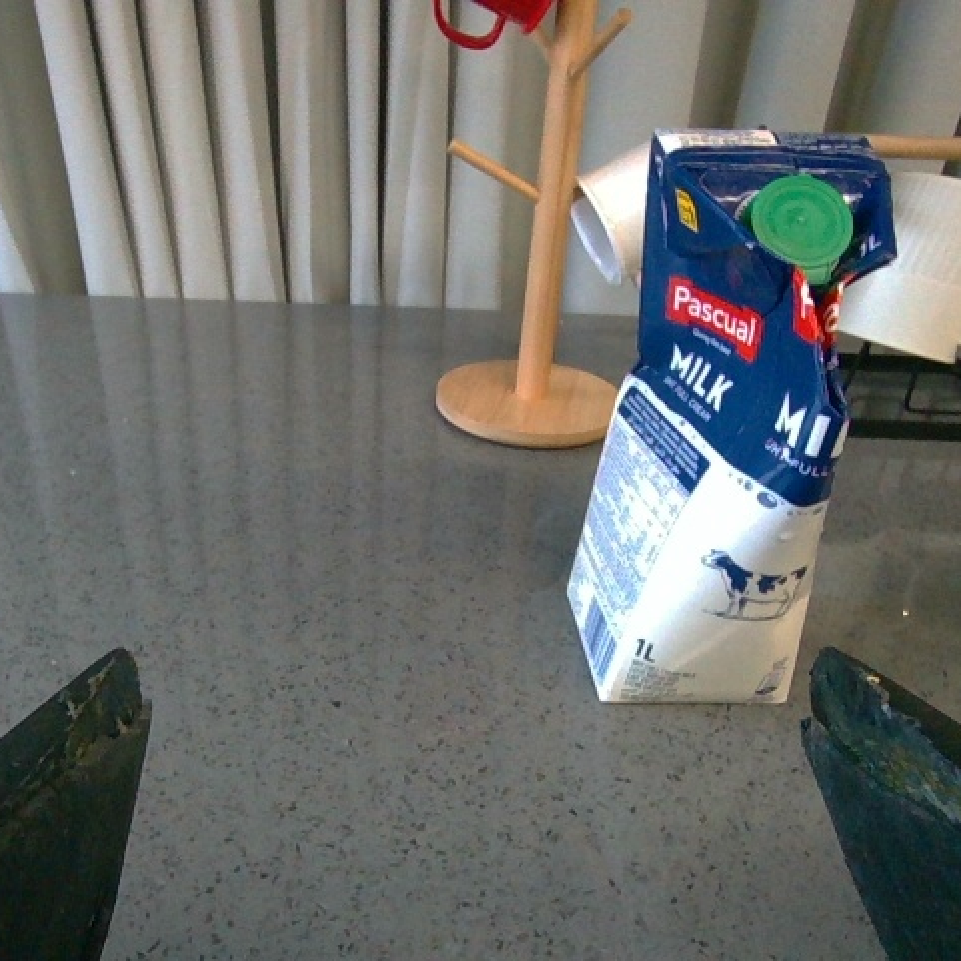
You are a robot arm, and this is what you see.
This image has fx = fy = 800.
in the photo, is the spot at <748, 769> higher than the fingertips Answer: no
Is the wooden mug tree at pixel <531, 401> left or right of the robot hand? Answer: right
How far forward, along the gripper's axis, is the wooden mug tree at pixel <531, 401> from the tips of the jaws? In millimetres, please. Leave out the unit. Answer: 402
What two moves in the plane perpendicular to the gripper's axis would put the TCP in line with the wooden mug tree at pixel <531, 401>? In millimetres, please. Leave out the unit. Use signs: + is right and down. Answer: (83, 139)
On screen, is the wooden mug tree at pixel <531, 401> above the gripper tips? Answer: yes
